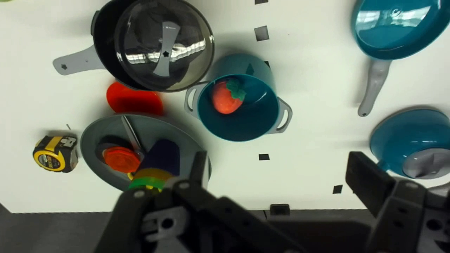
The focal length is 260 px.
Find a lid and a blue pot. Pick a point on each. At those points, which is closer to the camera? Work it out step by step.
Lid: at (164, 40), depth ~ 28.8 cm
Blue pot: at (410, 139), depth ~ 39.9 cm
Depths: 28.8 < 39.9
Closer to the camera: lid
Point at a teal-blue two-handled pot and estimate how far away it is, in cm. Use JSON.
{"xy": [255, 120], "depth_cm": 40.6}
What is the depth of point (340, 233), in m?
0.089
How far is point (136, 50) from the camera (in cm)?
30.0
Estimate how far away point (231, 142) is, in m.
0.499
